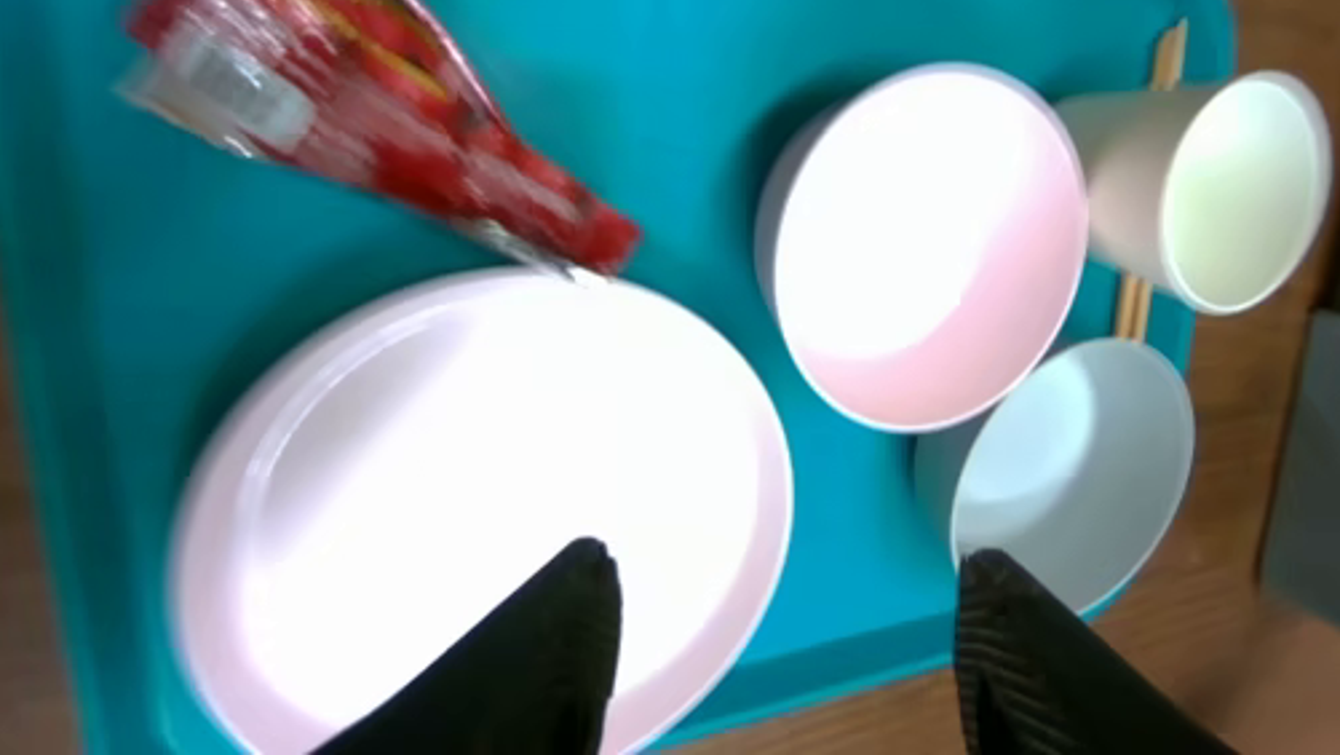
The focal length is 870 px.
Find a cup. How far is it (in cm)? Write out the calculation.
Location: (1202, 156)
Edge pixels: (1093, 213), (1326, 181)
Size in the image = √((1326 − 1093)² + (213 − 181)²) = 235 px
Actual size ≈ 8.1 cm
Distance from the camera = focal length × actual size ÷ size in the image = 870 × 8.1 ÷ 235 = 30.0 cm
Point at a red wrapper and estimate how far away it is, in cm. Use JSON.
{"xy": [311, 70], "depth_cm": 22.2}
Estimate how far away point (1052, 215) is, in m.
0.31
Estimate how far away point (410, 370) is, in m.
0.26
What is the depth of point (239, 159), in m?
0.23
